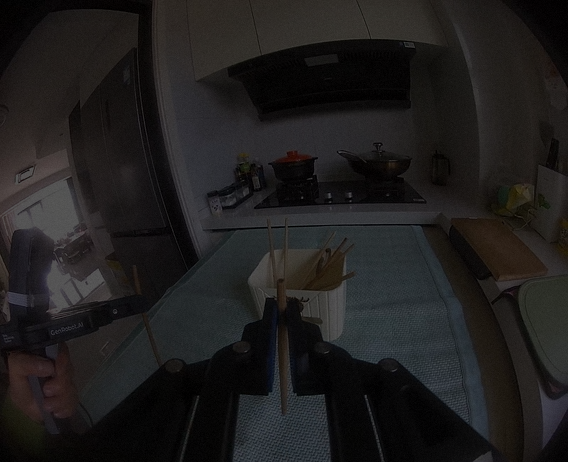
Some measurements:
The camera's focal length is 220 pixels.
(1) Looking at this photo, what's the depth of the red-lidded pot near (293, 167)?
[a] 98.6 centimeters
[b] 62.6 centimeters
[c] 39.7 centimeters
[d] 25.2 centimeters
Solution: [a]
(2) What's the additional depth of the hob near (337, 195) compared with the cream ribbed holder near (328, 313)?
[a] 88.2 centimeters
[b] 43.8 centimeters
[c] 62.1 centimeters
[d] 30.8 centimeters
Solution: [c]
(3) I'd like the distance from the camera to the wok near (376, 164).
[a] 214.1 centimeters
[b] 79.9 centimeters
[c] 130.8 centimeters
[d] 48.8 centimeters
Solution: [b]
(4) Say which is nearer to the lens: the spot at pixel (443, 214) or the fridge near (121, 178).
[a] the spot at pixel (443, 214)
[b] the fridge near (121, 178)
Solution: [a]
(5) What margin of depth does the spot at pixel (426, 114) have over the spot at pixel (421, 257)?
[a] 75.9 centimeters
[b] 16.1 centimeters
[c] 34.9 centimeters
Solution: [c]
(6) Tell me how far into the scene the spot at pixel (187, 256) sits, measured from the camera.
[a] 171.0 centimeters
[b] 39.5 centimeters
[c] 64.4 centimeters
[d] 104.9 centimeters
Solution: [d]
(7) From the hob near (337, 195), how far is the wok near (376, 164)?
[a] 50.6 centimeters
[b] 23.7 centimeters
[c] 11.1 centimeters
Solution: [b]
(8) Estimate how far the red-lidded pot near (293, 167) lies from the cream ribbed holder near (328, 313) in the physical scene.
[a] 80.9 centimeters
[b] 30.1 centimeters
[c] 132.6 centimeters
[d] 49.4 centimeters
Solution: [a]
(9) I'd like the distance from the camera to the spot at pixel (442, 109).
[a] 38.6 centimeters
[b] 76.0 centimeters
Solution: [b]
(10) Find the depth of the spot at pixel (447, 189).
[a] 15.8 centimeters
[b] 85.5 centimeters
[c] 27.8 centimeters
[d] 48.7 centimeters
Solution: [b]
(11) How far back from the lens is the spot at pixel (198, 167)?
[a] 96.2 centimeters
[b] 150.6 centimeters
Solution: [a]
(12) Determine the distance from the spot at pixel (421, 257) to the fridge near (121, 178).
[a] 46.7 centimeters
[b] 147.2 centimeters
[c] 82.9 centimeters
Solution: [b]
